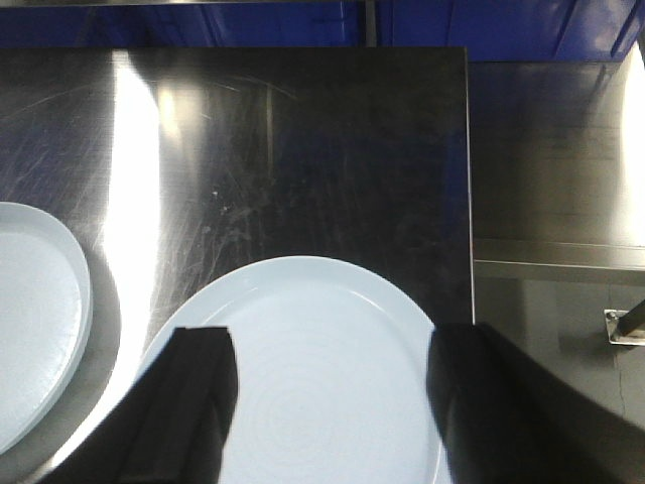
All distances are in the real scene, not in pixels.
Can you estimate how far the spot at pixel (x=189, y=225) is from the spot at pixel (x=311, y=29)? 596 mm
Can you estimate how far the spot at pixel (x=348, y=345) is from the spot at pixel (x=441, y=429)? 194 mm
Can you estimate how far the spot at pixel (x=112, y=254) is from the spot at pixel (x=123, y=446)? 295 mm
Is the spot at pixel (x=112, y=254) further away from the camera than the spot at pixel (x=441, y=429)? yep
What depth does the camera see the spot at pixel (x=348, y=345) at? 295 mm
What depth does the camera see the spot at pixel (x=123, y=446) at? 76 mm
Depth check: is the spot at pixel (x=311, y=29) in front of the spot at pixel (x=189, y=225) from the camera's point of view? nope
